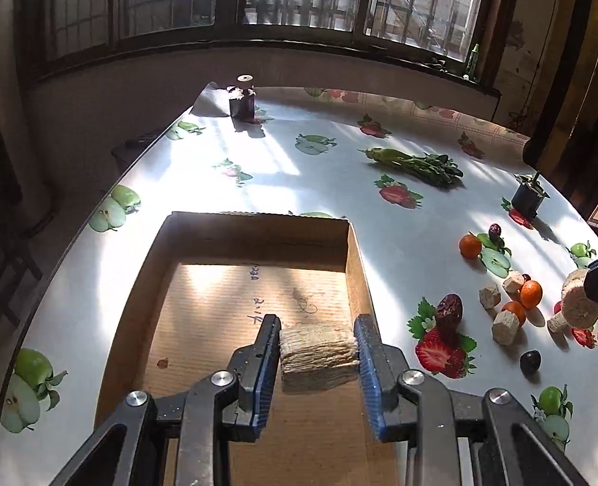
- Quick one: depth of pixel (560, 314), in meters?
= 0.245
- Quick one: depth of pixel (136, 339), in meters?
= 0.225
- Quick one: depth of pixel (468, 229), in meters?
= 0.385
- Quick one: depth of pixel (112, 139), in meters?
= 1.298
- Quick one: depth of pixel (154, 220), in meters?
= 0.342
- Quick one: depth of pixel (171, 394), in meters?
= 0.196
